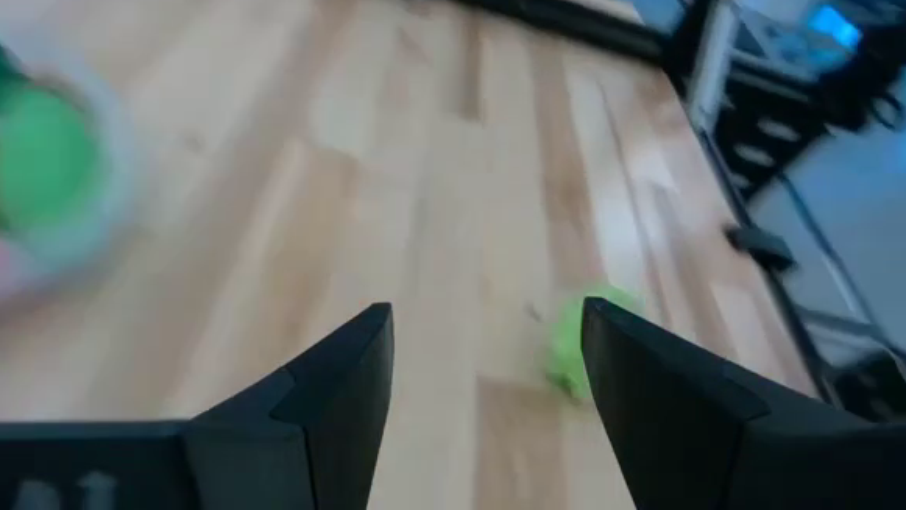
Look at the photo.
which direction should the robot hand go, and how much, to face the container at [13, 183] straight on 190 millimetres left, 4 millimetres up
